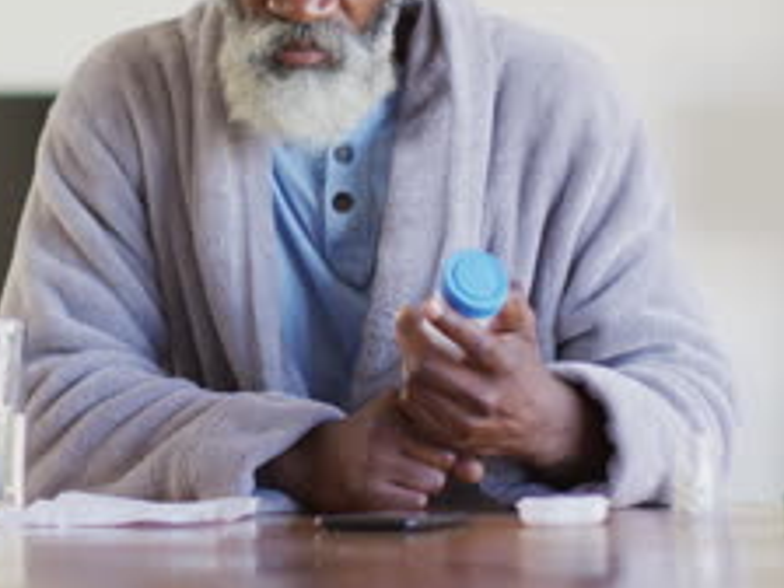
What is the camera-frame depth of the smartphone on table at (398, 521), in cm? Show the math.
Edge pixels: (317, 522), (464, 522)
True span across the line of sight ≈ 9.1 cm
Span in the image = 464 − 317 = 147 px
Focal length ≈ 3490 px
Distance = focal length × true span ÷ span in the image = 3490 × 9.1 ÷ 147 = 216.0 cm
